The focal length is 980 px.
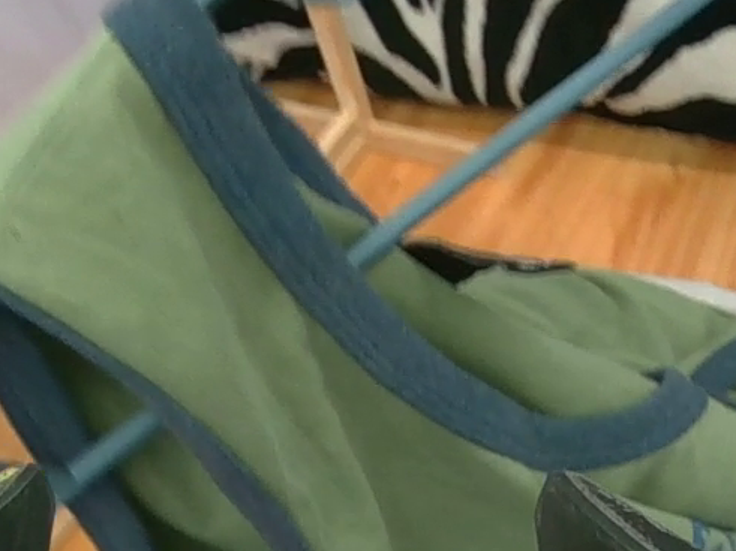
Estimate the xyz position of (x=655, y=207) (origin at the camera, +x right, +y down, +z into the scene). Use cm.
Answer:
(21.6, -5.0, 76.1)

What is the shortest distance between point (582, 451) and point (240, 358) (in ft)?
0.398

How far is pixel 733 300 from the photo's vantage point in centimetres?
55.6

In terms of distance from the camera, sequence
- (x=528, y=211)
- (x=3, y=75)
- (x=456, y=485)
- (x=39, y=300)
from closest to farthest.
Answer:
1. (x=39, y=300)
2. (x=456, y=485)
3. (x=528, y=211)
4. (x=3, y=75)

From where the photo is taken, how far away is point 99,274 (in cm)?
18.8

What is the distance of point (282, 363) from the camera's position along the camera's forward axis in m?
0.212

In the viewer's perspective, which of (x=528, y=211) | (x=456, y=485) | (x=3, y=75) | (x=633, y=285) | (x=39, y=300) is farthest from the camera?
(x=3, y=75)

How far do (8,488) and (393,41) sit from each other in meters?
0.750

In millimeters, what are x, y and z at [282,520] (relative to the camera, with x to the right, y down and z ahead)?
(-20, 56, 216)

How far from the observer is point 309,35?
89.0cm

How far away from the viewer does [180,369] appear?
0.646 feet

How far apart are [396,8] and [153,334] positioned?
66.8 cm

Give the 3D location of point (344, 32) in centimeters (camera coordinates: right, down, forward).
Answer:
(-2.1, -19.4, 80.4)

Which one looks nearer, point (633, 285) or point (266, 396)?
point (266, 396)

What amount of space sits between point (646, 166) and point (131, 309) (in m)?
0.659

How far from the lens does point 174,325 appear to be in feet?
0.640

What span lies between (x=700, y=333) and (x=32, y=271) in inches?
14.62

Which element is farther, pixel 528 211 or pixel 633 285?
pixel 528 211

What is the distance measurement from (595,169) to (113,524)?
63.2 cm

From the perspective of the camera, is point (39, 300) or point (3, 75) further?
point (3, 75)

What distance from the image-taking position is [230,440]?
205 mm

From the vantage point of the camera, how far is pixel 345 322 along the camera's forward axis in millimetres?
216

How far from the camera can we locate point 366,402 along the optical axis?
0.232m
